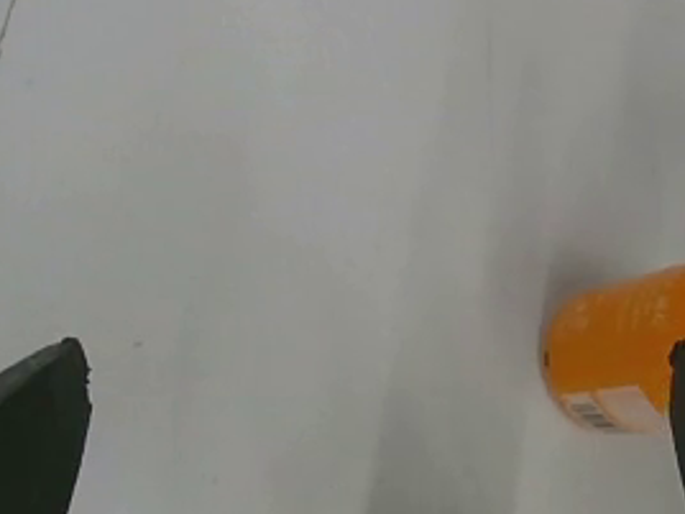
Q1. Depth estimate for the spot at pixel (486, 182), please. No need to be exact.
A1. 0.44 meters, roughly.

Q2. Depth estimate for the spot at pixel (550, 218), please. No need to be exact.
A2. 0.45 meters, roughly.

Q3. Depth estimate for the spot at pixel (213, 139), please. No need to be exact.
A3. 0.39 meters, roughly.

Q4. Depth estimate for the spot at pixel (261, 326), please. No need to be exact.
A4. 0.38 meters, roughly.

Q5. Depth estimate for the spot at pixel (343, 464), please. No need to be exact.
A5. 0.38 meters, roughly.

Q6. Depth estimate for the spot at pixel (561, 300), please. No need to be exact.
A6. 0.44 meters, roughly.

